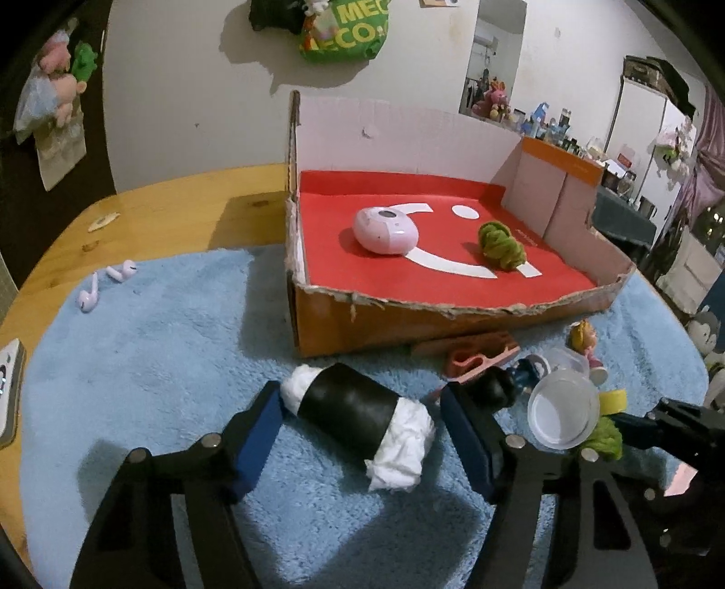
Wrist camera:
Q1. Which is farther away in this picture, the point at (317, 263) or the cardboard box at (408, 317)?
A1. The point at (317, 263).

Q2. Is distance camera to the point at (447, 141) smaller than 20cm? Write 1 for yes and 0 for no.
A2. 0

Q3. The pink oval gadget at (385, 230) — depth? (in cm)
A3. 18.2cm.

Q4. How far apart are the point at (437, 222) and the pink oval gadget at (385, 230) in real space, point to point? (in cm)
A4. 9.7cm.

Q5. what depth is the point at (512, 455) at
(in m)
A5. 0.065m.

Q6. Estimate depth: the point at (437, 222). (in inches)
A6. 10.0in.

